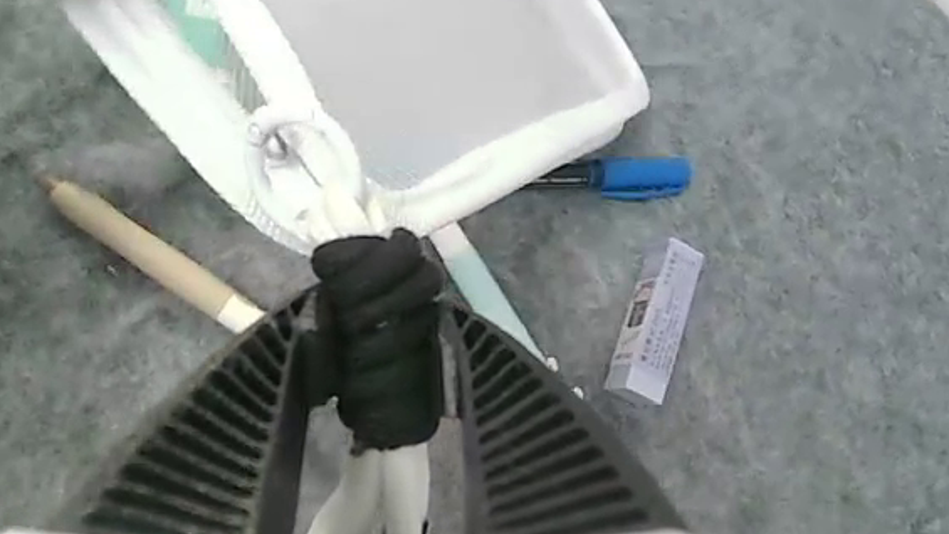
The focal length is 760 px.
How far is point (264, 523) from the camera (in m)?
0.086
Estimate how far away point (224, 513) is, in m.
0.084
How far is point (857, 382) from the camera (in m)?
0.301
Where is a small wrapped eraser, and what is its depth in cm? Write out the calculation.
Pixel: (655, 321)
Edge pixels: (631, 398), (680, 240)
Size in the image = sqrt((680 - 631)^2 + (398 - 240)^2) = 165 px
Actual size: about 6.5 cm
Depth = focal length * actual size / size in the image = 760 * 6.5 / 165 = 29.9 cm
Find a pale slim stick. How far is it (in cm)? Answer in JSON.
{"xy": [474, 274], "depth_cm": 26.8}
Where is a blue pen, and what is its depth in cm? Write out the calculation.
Pixel: (630, 178)
Edge pixels: (610, 157), (610, 198)
Size in the image = 198 - 157 = 41 px
Actual size: about 1.7 cm
Depth = focal length * actual size / size in the image = 760 * 1.7 / 41 = 31.5 cm
